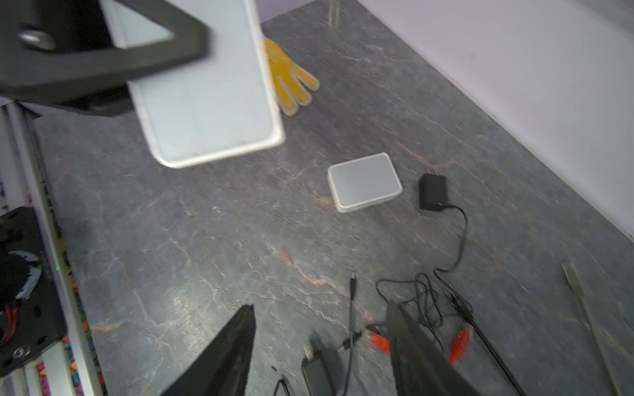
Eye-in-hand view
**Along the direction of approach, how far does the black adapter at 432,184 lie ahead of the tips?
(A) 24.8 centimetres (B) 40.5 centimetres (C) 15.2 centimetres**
A

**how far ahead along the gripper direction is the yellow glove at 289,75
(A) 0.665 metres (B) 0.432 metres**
B

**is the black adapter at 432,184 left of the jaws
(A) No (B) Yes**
A

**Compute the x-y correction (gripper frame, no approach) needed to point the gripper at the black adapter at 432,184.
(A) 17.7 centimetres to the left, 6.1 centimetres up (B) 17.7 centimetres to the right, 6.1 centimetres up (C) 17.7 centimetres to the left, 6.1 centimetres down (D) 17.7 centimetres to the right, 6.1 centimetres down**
D

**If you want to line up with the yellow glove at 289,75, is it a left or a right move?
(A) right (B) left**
B

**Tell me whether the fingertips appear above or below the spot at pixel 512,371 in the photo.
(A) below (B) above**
B

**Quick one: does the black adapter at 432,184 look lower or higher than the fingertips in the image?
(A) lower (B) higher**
B

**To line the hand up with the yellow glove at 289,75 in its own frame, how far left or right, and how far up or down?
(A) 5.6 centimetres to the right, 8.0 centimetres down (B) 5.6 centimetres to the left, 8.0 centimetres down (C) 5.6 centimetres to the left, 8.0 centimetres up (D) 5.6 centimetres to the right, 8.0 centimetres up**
C

